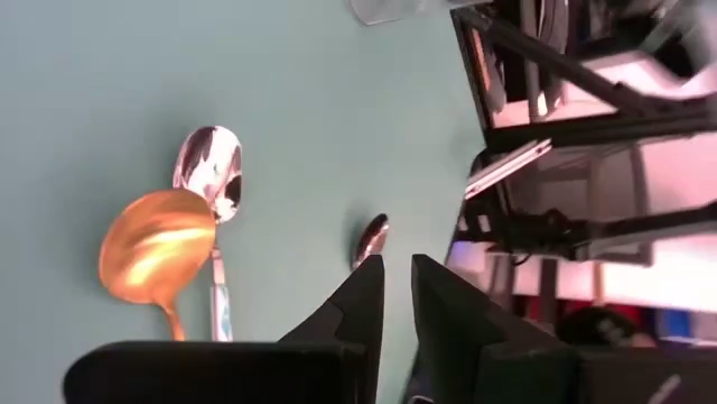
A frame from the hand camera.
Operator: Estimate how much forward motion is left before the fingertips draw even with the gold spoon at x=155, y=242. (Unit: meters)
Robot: 0.028 meters
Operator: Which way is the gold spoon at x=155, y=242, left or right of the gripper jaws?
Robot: left
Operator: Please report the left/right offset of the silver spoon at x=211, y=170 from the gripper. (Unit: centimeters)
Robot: left: 7.9 centimeters
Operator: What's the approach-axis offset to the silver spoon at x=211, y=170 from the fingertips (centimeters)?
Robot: 6.5 centimeters
